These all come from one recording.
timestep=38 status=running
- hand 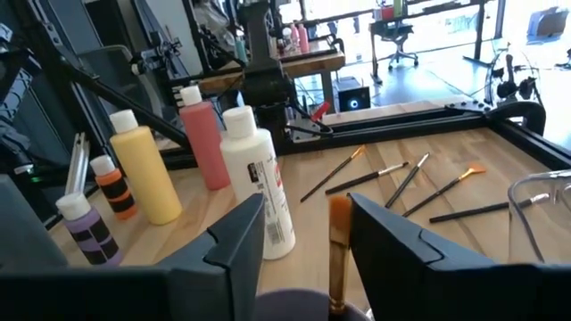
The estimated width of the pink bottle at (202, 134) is 48mm.
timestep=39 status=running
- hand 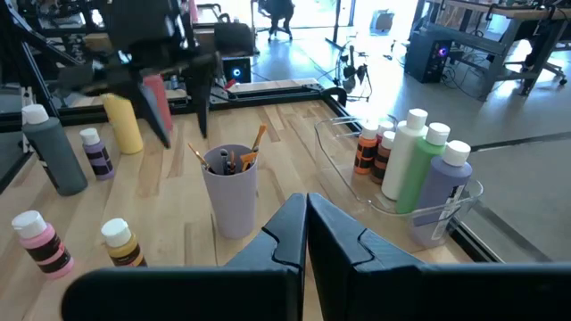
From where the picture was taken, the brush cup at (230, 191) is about 379mm away.
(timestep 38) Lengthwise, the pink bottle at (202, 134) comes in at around 166mm.
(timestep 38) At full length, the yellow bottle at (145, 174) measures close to 165mm.
